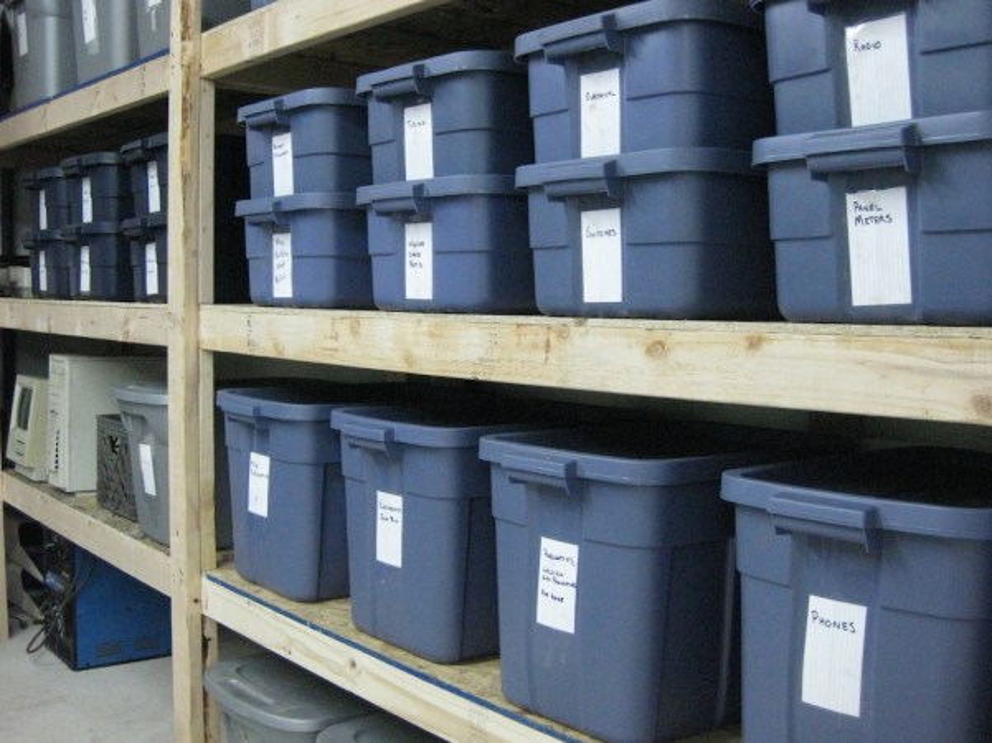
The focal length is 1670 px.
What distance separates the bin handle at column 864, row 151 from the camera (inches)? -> Roughly 69.4 inches
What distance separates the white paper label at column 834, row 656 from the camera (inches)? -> Roughly 72.0 inches
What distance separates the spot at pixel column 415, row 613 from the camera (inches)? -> Roughly 95.1 inches
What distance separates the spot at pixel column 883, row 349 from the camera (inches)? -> Roughly 68.1 inches
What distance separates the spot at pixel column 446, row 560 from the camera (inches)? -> Roughly 93.0 inches
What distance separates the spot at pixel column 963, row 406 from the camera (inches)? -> Roughly 65.8 inches
